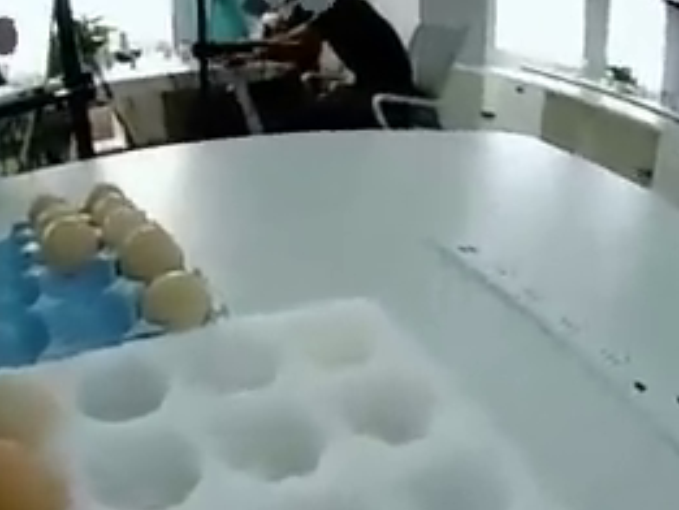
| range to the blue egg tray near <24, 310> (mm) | 296 |
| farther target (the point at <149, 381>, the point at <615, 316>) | point at <615, 316> |
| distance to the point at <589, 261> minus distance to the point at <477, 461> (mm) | 308 |
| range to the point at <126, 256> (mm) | 330 |
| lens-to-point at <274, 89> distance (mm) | 2410 |
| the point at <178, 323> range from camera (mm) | 284 |
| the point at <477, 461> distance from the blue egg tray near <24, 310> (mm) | 269 |
